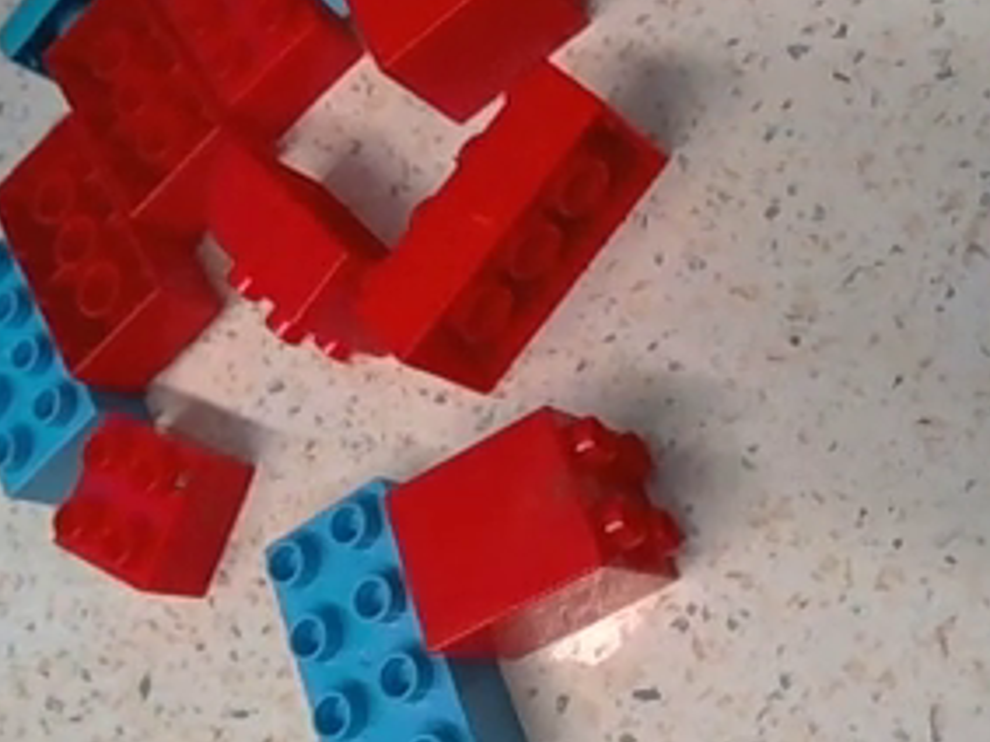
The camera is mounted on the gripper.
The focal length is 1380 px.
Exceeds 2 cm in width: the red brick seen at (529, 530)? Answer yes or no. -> Yes.
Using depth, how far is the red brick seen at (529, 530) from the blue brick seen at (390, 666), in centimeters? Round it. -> Roughly 4 cm.
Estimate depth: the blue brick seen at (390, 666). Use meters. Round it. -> About 0.26 m.
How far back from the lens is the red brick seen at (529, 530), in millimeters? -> The depth is 241 mm.
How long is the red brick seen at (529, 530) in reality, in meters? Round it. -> Best guess, 0.05 m.
